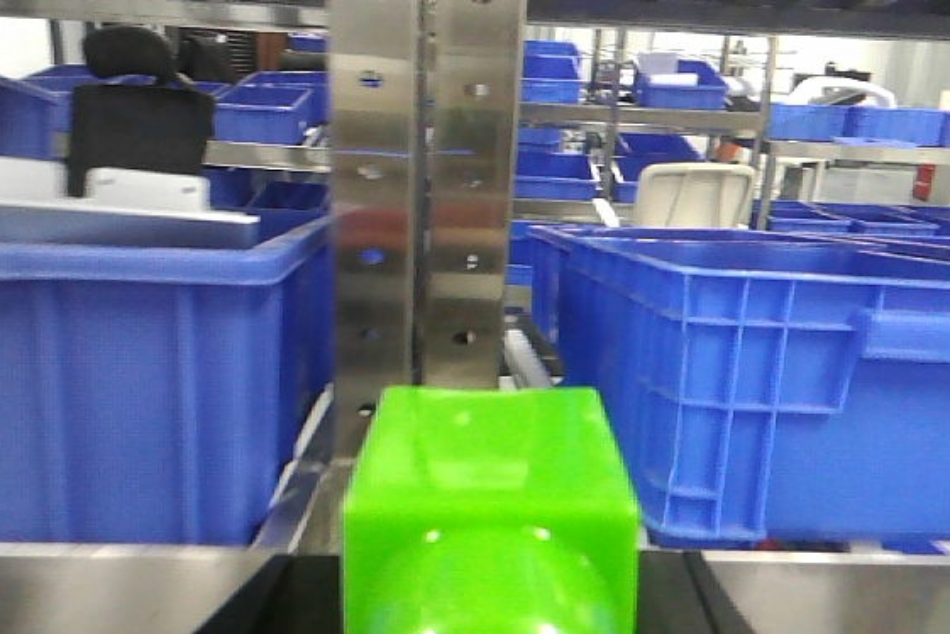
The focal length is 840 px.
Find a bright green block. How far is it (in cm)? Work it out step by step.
Pixel: (490, 507)
Edges: (344, 600), (637, 600)
Size in pixels = 637 - 344 = 293 px
True size ≈ 3.0 cm
Distance from the camera = focal length · true size / size in pixels = 840 · 3.0 / 293 = 8.6 cm
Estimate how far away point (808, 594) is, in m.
0.428
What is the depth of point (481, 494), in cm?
8.6
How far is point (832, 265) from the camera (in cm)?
88.3
